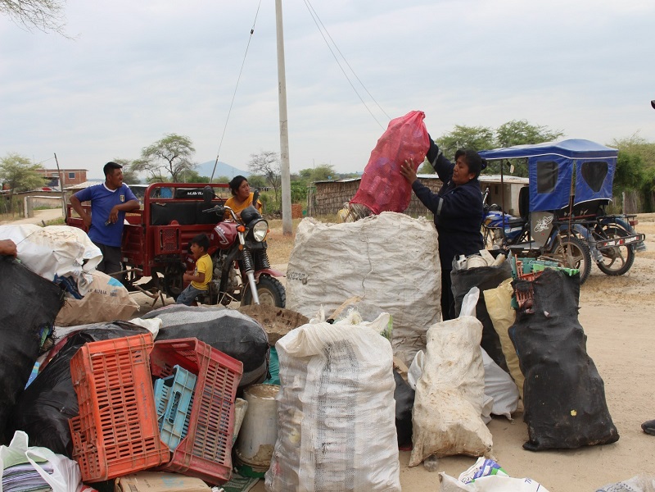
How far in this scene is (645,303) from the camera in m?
7.28

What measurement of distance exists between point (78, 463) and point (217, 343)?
0.87m

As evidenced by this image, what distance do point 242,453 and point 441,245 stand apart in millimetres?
2125

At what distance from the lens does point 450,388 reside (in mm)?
3258

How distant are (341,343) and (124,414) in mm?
988

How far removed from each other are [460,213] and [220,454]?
2.28 meters

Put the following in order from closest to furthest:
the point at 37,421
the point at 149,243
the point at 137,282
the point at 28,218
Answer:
1. the point at 37,421
2. the point at 149,243
3. the point at 137,282
4. the point at 28,218

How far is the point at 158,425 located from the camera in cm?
263

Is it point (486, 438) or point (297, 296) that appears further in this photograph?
point (297, 296)

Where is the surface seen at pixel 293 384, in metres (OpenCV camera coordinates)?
(-0.16, 0.64, 2.82)

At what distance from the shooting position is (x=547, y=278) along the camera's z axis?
3.36m

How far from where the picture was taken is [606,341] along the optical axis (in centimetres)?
543

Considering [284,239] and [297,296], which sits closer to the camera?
[297,296]

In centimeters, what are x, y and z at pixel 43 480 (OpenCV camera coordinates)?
(-110, 90, 235)

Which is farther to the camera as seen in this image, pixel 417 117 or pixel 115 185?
pixel 115 185

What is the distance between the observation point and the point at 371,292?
13.1 feet

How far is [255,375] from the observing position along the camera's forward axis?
3.21 metres

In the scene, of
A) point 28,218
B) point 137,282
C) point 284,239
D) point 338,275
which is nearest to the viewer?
point 338,275

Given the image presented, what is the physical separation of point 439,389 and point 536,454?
0.60m

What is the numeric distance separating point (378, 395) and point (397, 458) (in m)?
0.30

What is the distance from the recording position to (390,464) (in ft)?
9.04

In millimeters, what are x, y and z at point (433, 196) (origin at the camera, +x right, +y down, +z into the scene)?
(738, -345, 4223)

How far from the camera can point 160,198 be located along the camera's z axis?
20.7 ft
